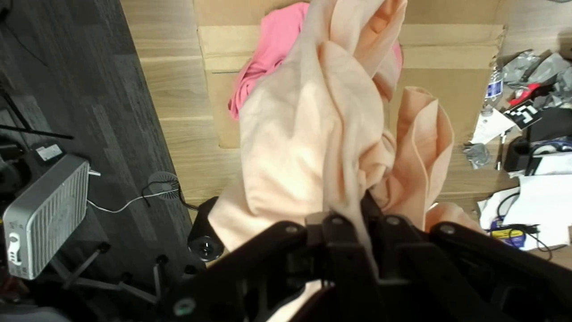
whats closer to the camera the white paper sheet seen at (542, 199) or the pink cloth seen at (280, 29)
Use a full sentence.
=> Measured from the camera, the closer of the white paper sheet seen at (542, 199) and the pink cloth seen at (280, 29) is the pink cloth.
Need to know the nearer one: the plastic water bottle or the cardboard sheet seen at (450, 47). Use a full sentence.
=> Out of the plastic water bottle and the cardboard sheet seen at (450, 47), closest to the camera is the cardboard sheet.
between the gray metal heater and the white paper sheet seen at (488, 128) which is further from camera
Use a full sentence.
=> Seen from the camera, of the gray metal heater and the white paper sheet seen at (488, 128) the further one is the gray metal heater.
